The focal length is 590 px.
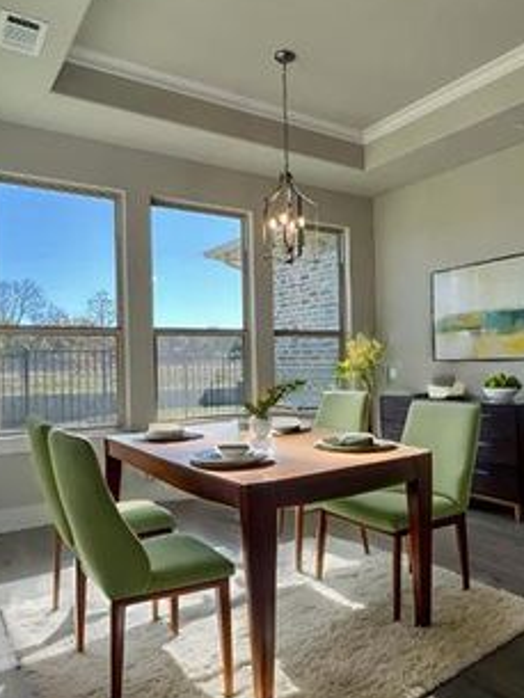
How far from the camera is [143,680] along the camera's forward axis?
83.4 inches

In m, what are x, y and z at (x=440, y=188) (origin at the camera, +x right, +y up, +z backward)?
(1.62, 1.42, -5.07)

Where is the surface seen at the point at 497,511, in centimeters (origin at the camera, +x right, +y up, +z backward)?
(171, -118, -399)

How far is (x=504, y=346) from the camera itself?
174 inches

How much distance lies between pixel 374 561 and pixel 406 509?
2.61 ft

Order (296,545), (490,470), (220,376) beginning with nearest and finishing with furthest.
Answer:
1. (296,545)
2. (490,470)
3. (220,376)

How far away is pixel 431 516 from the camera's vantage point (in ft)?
7.59

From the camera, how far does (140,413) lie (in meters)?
4.71

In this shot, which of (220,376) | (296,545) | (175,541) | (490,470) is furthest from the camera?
(220,376)

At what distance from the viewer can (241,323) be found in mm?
5211

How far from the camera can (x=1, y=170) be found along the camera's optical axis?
433 cm

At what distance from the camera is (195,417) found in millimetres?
4974

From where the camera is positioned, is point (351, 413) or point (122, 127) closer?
point (351, 413)

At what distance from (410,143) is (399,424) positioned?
2.32m

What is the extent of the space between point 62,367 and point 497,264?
11.2 ft

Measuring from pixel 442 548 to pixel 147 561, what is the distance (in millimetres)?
2012

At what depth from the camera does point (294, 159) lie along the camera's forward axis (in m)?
4.82

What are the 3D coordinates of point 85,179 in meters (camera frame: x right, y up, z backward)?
(-1.24, 1.23, -4.57)

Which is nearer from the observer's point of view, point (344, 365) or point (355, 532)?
point (355, 532)

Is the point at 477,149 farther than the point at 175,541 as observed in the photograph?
Yes

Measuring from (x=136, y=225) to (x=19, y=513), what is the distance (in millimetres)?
2231

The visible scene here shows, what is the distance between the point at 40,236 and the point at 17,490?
178cm

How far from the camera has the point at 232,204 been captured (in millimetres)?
5136
